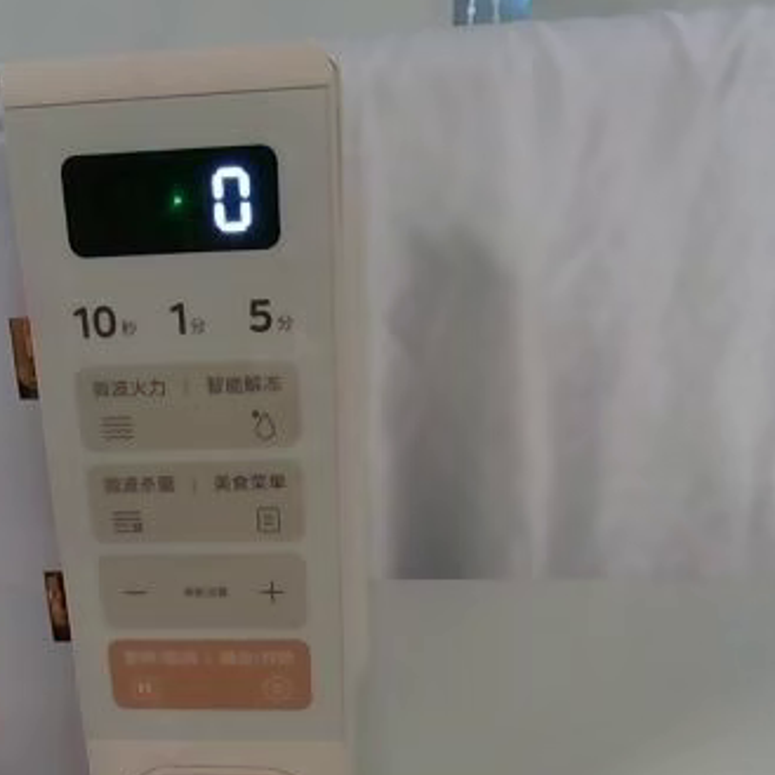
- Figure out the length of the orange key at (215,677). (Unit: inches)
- The estimated length of the orange key at (215,677) is 2in.
